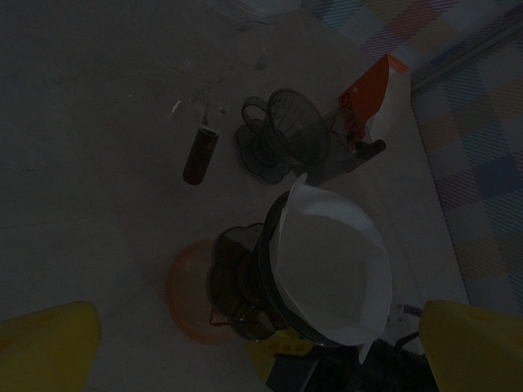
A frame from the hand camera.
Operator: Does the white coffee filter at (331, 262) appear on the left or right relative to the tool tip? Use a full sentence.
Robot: To center on the white coffee filter at (331, 262), the arm must translate right.
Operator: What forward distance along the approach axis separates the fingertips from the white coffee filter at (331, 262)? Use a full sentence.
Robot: Along where the gripper points, the separation between its tips and the white coffee filter at (331, 262) is 8.9 centimetres.
